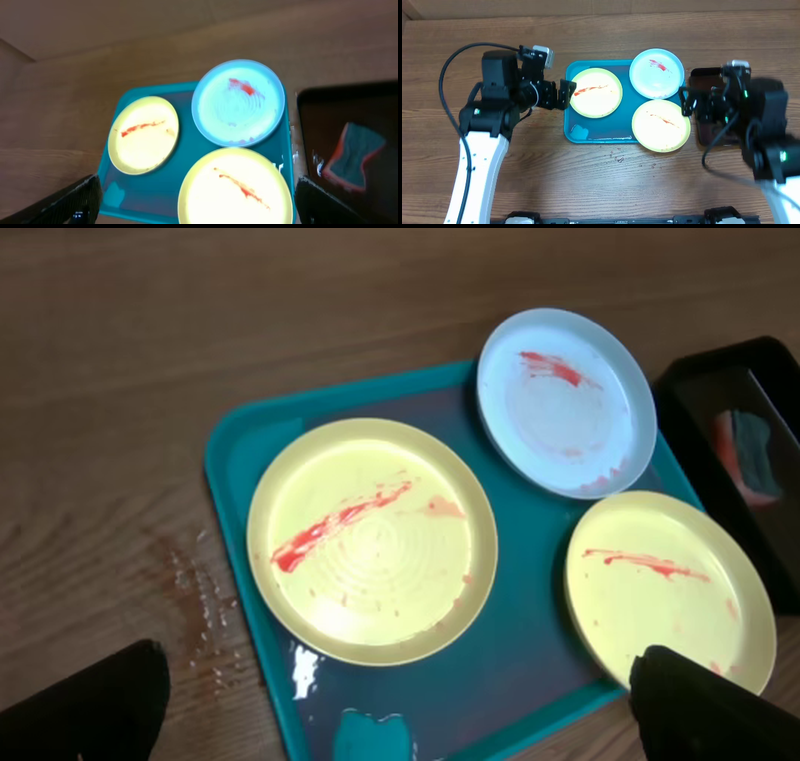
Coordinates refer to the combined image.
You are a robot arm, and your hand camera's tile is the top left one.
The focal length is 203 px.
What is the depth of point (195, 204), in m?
0.36
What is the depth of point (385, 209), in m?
0.28
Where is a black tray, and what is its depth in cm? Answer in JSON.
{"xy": [317, 124], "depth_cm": 35.8}
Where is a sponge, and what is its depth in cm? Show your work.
Position in the image: (354, 155)
Edges: (341, 185), (369, 129)
Apparent span = √((369 - 341)² + (185 - 129)²) = 63 px
Actual span ≈ 9.7 cm
Depth = focal length · actual span / apparent span = 203 · 9.7 / 63 = 31.3 cm
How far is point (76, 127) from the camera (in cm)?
58.0
